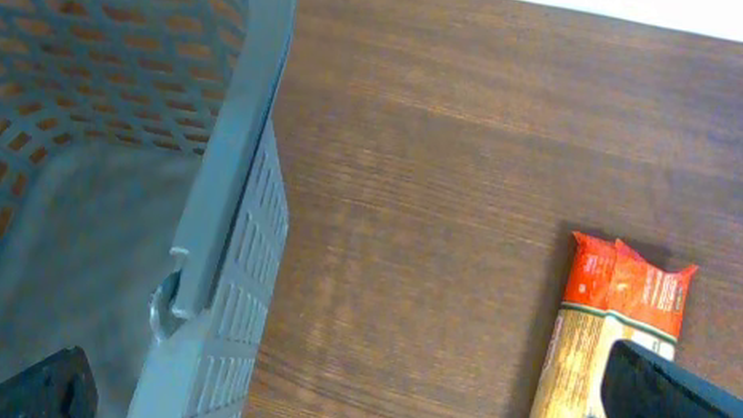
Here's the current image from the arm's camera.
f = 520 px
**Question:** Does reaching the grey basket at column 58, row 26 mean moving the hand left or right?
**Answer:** left

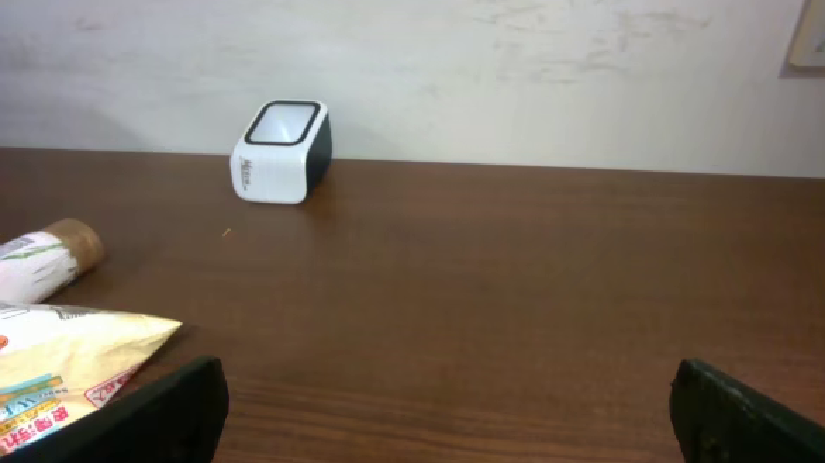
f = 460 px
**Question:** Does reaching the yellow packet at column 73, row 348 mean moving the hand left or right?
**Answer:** left

